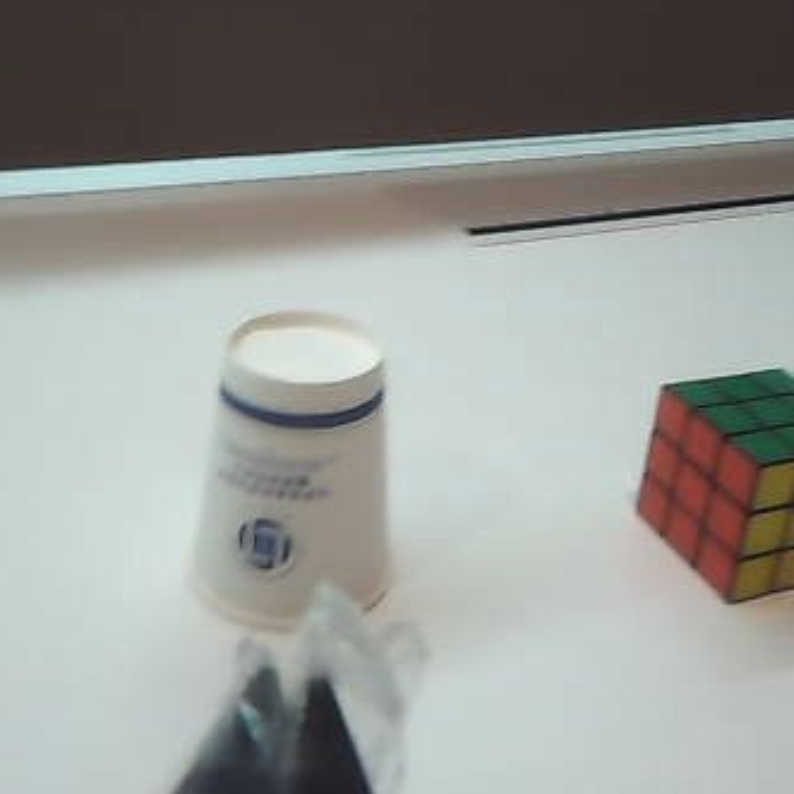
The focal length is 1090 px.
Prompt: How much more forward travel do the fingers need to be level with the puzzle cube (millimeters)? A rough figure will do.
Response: 221

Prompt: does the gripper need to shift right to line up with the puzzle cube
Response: yes

